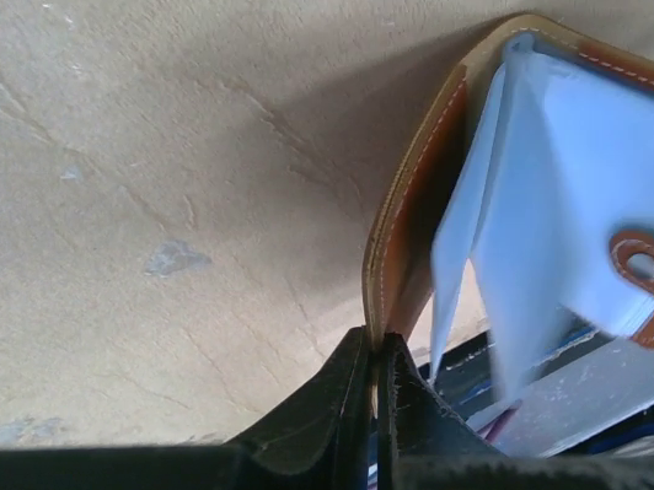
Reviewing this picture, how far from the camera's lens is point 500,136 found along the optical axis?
128 millimetres

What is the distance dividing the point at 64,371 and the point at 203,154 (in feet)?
0.34

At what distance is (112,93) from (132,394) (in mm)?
139

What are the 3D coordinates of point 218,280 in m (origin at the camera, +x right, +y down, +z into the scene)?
(-0.034, 0.011, 0.176)

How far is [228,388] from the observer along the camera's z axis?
0.24m

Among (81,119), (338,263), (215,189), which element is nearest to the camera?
(81,119)

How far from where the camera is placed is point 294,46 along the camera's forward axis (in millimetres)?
118

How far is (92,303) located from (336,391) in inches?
3.94

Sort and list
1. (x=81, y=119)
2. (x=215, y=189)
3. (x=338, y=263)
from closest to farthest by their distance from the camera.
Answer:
(x=81, y=119) → (x=215, y=189) → (x=338, y=263)

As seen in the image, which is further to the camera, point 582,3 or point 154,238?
point 154,238

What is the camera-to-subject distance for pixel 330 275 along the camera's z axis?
0.636ft

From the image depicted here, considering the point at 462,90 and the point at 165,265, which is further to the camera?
the point at 165,265

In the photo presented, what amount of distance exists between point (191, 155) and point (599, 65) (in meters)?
0.10

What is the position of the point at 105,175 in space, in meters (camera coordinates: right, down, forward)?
(-0.051, -0.016, 0.131)

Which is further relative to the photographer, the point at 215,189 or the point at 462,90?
the point at 215,189

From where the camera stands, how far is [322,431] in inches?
3.11

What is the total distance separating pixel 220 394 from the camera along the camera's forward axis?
0.24 meters

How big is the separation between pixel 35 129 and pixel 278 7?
56 millimetres

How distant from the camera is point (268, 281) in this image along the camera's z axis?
186 millimetres

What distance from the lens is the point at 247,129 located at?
13.3 centimetres

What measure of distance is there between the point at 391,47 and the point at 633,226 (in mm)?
77

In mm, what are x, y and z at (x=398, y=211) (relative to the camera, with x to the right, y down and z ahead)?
(16, -7, 113)

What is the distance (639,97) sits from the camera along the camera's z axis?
0.11m
